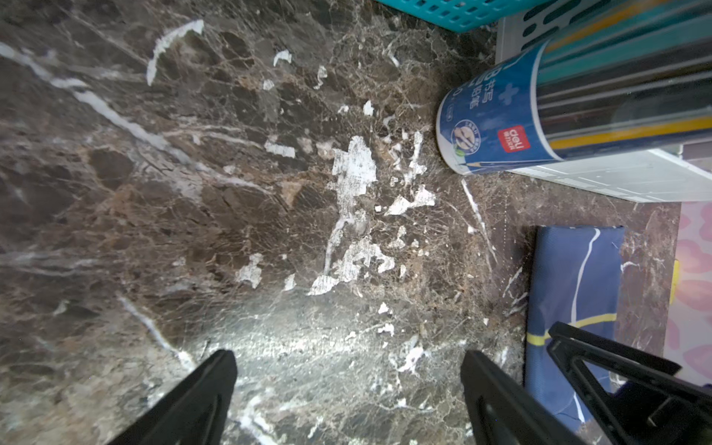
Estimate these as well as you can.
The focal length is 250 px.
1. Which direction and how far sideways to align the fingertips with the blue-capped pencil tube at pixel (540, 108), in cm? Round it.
Right 10 centimeters.
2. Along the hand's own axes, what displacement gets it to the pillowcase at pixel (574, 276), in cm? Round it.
Right 24 centimeters, down 8 centimeters, forward 15 centimeters.
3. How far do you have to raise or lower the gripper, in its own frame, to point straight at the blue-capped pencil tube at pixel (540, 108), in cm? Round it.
Up 8 centimeters.
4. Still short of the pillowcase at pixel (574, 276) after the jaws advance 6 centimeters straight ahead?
Yes.
